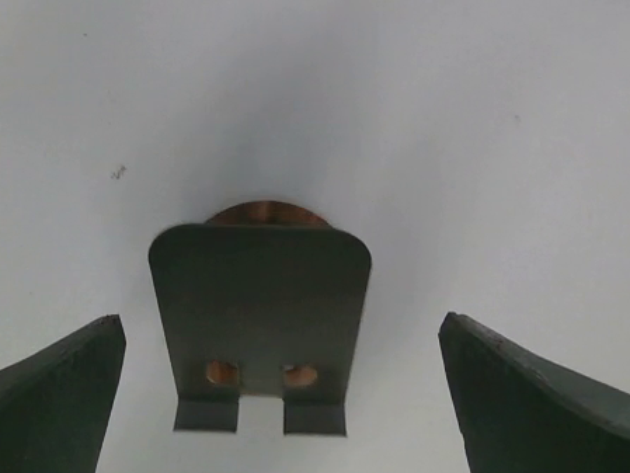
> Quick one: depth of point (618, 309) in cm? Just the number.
28.1
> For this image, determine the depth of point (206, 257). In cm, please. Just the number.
16.0
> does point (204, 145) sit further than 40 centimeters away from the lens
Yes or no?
No
